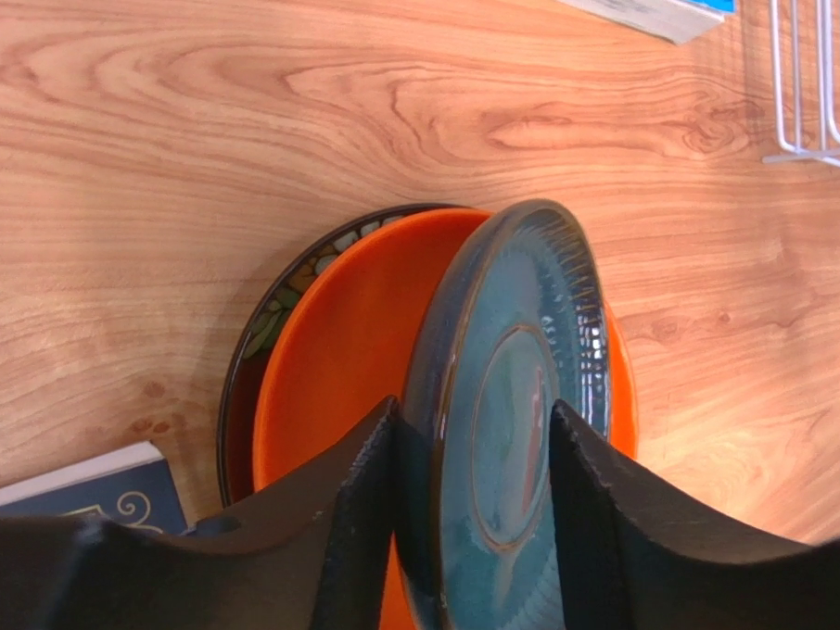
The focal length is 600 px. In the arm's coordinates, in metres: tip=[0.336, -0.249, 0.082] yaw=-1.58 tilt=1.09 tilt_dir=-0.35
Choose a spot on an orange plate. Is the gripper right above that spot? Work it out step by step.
Orange plate: at (356, 316)
Going straight down, the gripper lands at: (475, 415)
Gap right in the image ≈ -0.013 m
Gap up in the image ≈ 0.030 m
Image right, in the arm's axes = (cos(yaw), sin(yaw)) = (cos(-1.58), sin(-1.58)) = (-0.009, -1.000)
Image up, in the arm's axes = (-sin(yaw), cos(yaw)) = (1.000, -0.009)
Move = gap right × image right + gap up × image up = -0.013 × (-0.009, -1.000) + 0.030 × (1.000, -0.009) = (0.030, 0.013) m
Goal = tip + move = (0.336, -0.249) + (0.030, 0.013) = (0.366, -0.236) m
Length of the move = √(0.030² + 0.013²) = 0.033 m
Lined up (within 0.02 m)? 0.033 ≥ 0.02, so no
